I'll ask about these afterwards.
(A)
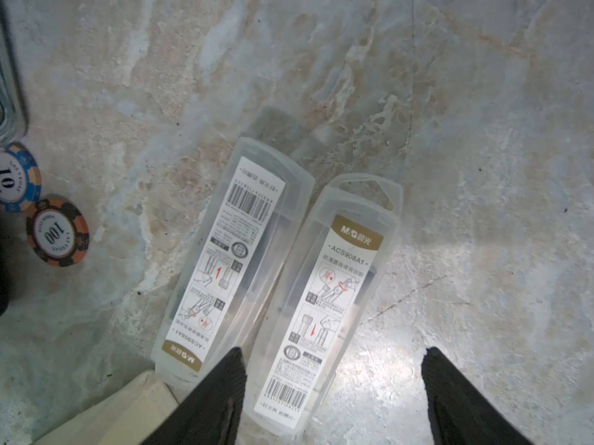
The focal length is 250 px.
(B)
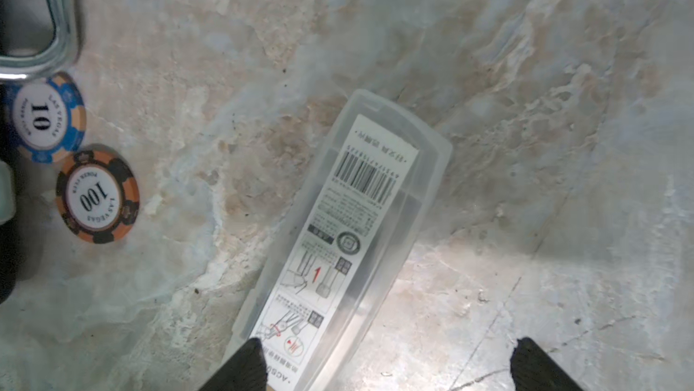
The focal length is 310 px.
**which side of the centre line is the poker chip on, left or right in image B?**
left

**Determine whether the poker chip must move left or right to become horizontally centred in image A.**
right

